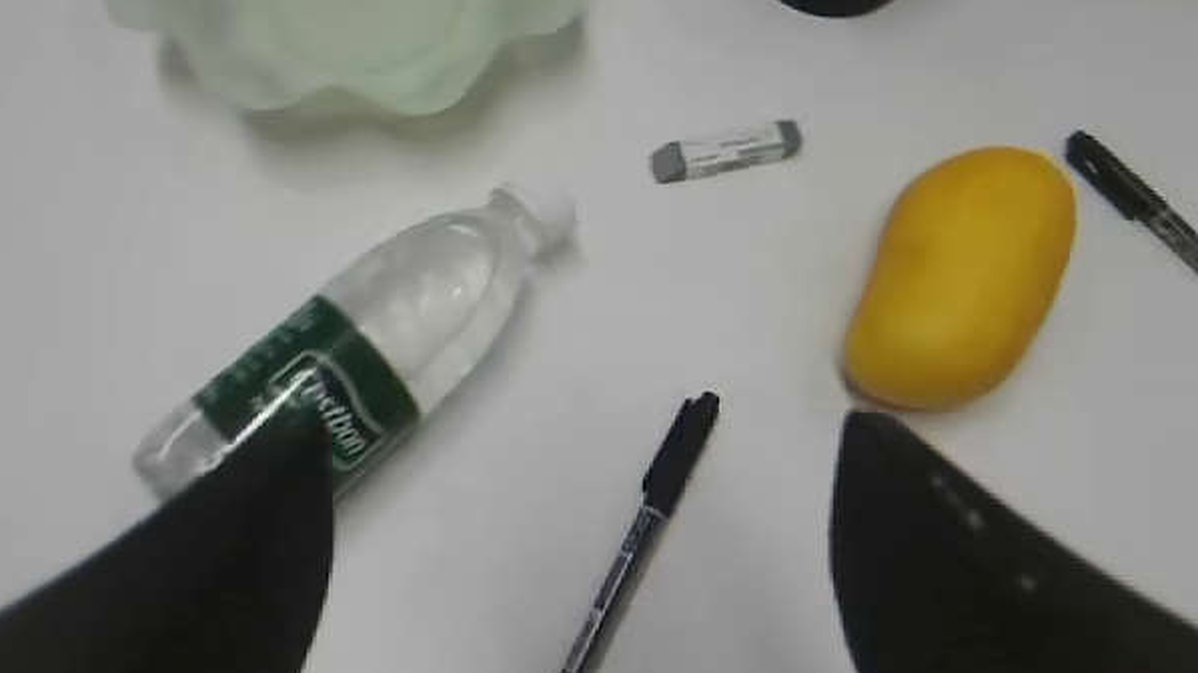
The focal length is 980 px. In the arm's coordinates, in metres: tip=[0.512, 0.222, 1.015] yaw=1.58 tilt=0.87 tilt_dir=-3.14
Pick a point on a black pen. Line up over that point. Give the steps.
Black pen: at (684, 443)
Spot straight below the gripper: (560, 659)
Gap right in the image ≈ 0.045 m
Gap up in the image ≈ 0.072 m
Image right, in the arm's axes = (cos(yaw), sin(yaw)) = (cos(1.58), sin(1.58)) = (-0.009, 1.000)
Image up, in the arm's axes = (-sin(yaw), cos(yaw)) = (-1.000, -0.009)
Move = gap right × image right + gap up × image up = 0.045 × (-0.009, 1.000) + 0.072 × (-1.000, -0.009) = (-0.072, 0.044) m
Target = tip + move = (0.512, 0.222) + (-0.072, 0.044) = (0.440, 0.266) m
Length of the move = √((-0.072)² + 0.044²) = 0.084 m
Already lined up (within 0.02 m)? 0.084 ≥ 0.02, so no
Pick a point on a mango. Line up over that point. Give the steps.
Mango: at (978, 237)
Spot straight below the gripper: (560, 659)
Gap right in the image ≈ 0.148 m
Gap up in the image ≈ 0.136 m
Image right, in the arm's axes = (cos(yaw), sin(yaw)) = (cos(1.58), sin(1.58)) = (-0.009, 1.000)
Image up, in the arm's axes = (-sin(yaw), cos(yaw)) = (-1.000, -0.009)
Move = gap right × image right + gap up × image up = 0.148 × (-0.009, 1.000) + 0.136 × (-1.000, -0.009) = (-0.137, 0.147) m
Target = tip + move = (0.512, 0.222) + (-0.137, 0.147) = (0.375, 0.369) m
Length of the move = √((-0.137)² + 0.147²) = 0.201 m
Already lined up (within 0.02 m)? 0.201 ≥ 0.02, so no
